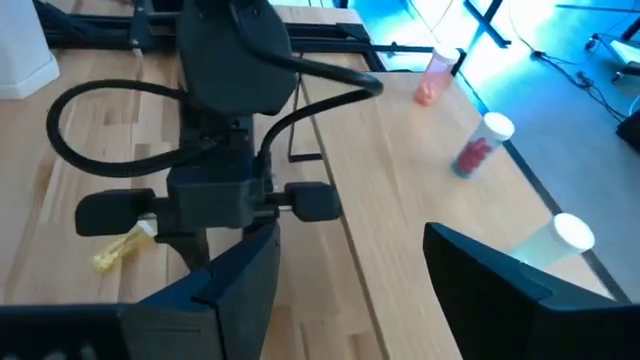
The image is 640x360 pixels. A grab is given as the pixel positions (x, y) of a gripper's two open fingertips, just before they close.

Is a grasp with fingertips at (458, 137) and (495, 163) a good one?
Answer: Yes

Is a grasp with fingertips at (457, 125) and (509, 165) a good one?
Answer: Yes

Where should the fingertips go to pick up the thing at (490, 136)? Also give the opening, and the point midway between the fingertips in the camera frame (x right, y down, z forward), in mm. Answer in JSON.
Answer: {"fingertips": [[457, 131], [504, 162]], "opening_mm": 48, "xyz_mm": [137, -30, 290]}

